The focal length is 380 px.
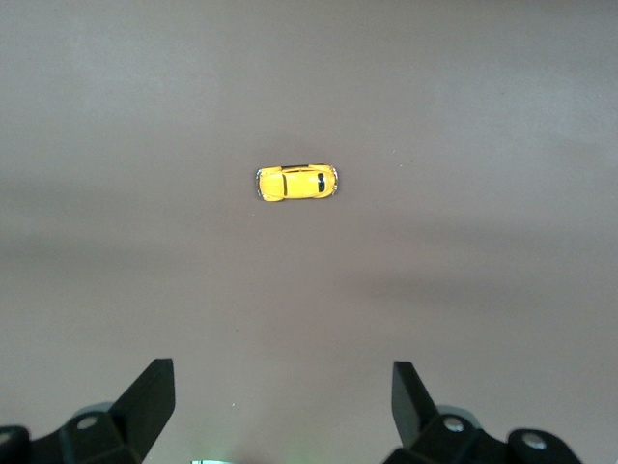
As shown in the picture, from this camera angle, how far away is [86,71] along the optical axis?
0.495 metres

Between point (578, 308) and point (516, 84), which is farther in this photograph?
point (578, 308)

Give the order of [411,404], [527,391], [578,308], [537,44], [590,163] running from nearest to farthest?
1. [411,404]
2. [537,44]
3. [590,163]
4. [578,308]
5. [527,391]

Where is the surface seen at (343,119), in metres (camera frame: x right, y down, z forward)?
(0.044, -0.157, 0.513)

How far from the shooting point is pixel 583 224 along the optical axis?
551 mm

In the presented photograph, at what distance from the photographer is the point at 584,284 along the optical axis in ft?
1.887

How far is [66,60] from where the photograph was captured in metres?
0.491

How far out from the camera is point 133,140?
519mm

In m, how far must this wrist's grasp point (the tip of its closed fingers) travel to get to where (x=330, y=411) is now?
0.533

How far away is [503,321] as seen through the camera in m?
0.591

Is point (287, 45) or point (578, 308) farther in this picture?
point (578, 308)

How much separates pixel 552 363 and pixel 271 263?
1.612 ft

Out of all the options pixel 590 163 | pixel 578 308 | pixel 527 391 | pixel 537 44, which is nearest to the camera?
pixel 537 44

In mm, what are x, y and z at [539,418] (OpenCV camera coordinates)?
(394, 319, 639)

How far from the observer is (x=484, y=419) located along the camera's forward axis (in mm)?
639

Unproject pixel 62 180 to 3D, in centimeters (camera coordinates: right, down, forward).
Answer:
(-35.8, -7.7, 53.3)

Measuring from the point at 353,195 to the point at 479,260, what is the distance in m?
0.217

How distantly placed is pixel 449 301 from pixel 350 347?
0.173 m

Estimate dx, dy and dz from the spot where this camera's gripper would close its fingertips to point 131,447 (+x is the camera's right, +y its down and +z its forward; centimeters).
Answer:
(-4.6, 0.8, -4.7)

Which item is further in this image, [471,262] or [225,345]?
[225,345]

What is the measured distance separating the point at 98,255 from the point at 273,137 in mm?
320

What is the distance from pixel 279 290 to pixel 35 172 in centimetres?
39.1

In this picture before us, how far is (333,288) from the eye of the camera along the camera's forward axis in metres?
0.576

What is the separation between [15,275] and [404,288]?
599mm

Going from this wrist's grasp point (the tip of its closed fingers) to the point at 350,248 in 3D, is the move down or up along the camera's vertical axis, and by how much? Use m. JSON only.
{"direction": "up", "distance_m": 0.037}

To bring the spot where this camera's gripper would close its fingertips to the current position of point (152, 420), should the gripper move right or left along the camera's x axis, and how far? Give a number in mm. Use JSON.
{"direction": "left", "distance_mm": 45}

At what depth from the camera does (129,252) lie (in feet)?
1.842
